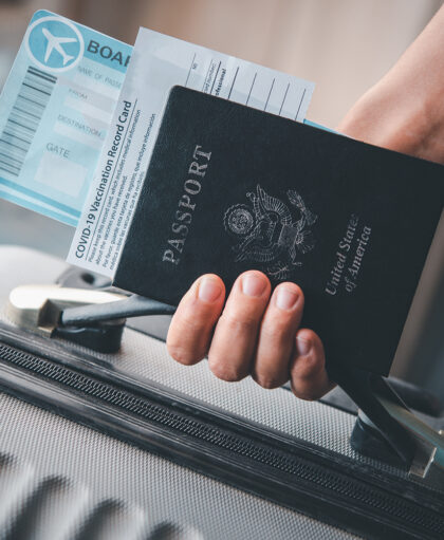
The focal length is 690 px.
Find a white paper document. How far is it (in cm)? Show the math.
Location: (144, 128)
Endpoints: (68, 259), (230, 56)
Apparent size = √((230 − 68)² + (259 − 56)²) = 260 px
Real size ≈ 10.9 cm
Distance = focal length × real size ÷ apparent size = 690 × 10.9 ÷ 260 = 28.9 cm
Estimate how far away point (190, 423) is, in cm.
29.6
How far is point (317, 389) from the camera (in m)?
0.30
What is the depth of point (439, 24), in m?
0.37
